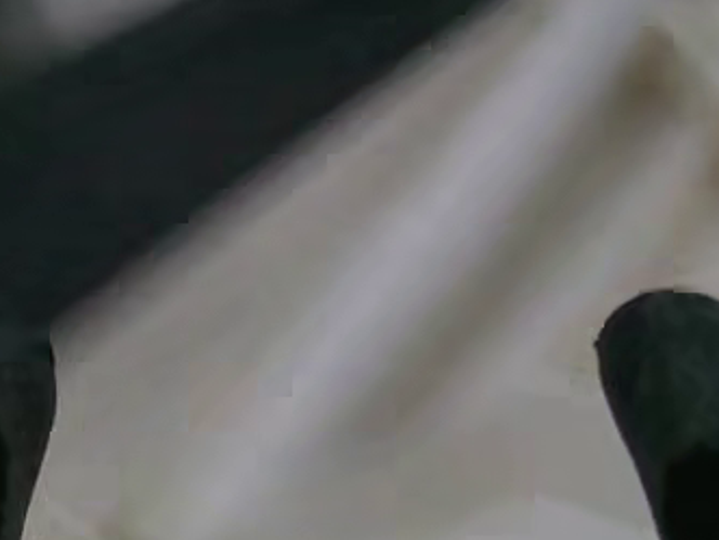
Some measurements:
Input: How far from the camera would you say pixel (622, 57) is, in millimeters?
Output: 320
Input: How far back from the lens is pixel (345, 445), in millimeters?
Output: 207
Input: Pixel (566, 48) and pixel (639, 415): which of them is farther from the lens?
Output: pixel (566, 48)
Input: How far is pixel (665, 92) beyond pixel (347, 443) as seen from the camera, in millimeters?
Output: 114
Input: How far is pixel (624, 228) away from pixel (622, 57), in millimeters?
Output: 82
Input: camera to pixel (624, 228) distance pls
Answer in millimeters.
Output: 268
Input: I'd like to know the distance between pixel (639, 415) and pixel (345, 445). Answer in millimeters.
Output: 119
